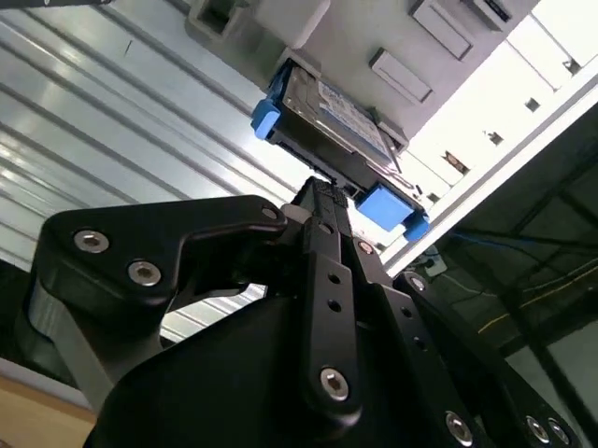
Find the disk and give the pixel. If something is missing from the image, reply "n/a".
<327, 106>
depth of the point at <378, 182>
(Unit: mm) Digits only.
206
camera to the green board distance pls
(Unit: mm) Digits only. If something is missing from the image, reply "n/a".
n/a
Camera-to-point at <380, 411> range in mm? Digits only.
70
